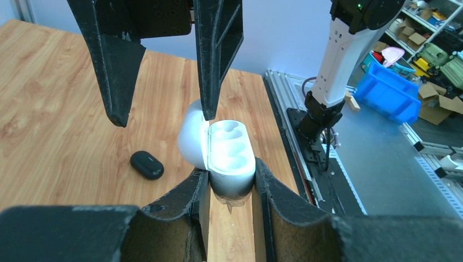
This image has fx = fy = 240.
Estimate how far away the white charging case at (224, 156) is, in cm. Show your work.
True size ≈ 4.4 cm
Opposite edges: (179, 132), (254, 172)
Size in the image = √((254 − 179)² + (172 − 132)²) = 85 px
Depth = focal length × true size ÷ size in the image = 240 × 4.4 ÷ 85 = 12.4 cm
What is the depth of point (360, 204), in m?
0.55
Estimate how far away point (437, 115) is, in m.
3.01
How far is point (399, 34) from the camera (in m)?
4.09
